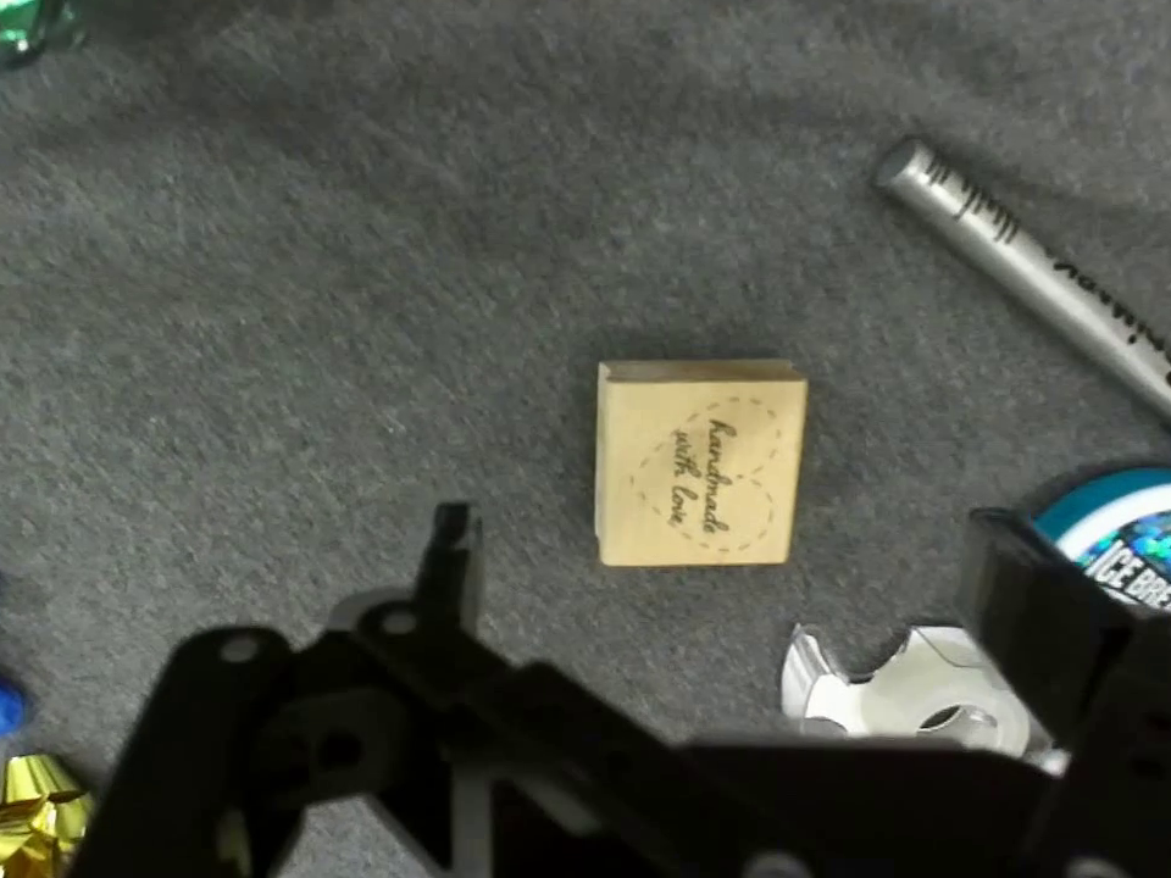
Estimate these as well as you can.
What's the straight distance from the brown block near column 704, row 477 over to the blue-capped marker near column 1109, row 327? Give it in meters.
roughly 0.111 meters

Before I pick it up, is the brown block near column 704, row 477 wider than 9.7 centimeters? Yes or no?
no

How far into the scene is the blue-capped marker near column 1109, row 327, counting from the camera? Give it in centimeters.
roughly 23.0 centimeters

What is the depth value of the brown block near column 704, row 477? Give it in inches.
roughly 9.0 inches

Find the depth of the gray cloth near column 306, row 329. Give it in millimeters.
roughly 237 millimeters

